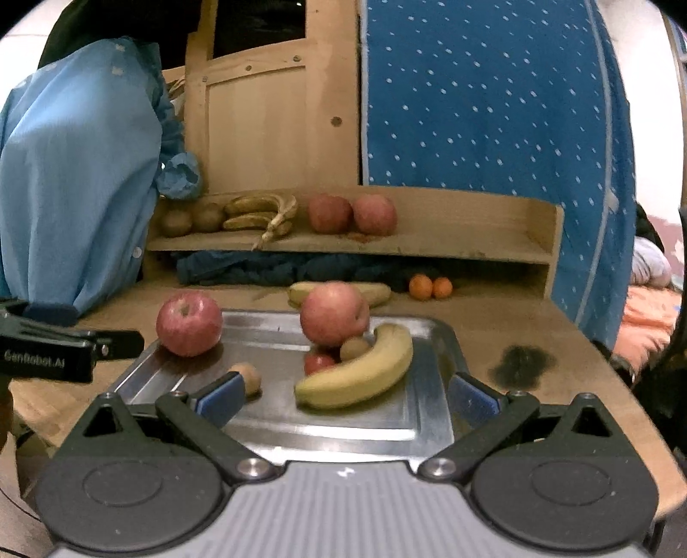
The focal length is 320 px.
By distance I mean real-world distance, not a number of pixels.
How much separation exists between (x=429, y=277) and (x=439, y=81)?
0.314 metres

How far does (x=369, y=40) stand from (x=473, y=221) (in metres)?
0.352

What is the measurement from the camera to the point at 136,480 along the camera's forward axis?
42mm

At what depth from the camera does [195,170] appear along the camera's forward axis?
0.491 meters

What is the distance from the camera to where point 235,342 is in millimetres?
313

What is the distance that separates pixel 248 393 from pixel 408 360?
131mm

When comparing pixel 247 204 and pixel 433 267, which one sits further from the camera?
pixel 247 204

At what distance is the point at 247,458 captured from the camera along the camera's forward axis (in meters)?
0.057

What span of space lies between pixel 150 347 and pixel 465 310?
0.360 m

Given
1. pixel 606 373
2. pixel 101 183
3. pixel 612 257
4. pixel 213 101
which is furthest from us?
pixel 213 101

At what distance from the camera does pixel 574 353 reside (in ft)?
0.887

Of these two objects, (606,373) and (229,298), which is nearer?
(606,373)

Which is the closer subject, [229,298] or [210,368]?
[210,368]

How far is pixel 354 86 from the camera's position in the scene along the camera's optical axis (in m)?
0.431

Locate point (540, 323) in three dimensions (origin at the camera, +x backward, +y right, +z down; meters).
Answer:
(-0.335, 0.235, 0.031)

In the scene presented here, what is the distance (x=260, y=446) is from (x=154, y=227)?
47.5 centimetres

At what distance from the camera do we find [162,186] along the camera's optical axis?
1.563ft

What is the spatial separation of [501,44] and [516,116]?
5.01 inches

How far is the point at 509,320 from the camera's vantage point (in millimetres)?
345

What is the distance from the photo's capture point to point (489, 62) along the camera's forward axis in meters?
0.361

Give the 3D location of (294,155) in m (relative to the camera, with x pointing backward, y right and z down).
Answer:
(-0.500, -0.089, -0.244)

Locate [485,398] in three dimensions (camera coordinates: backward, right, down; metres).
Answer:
(-0.092, 0.045, 0.032)

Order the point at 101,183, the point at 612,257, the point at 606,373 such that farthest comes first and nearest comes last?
the point at 612,257 > the point at 101,183 > the point at 606,373
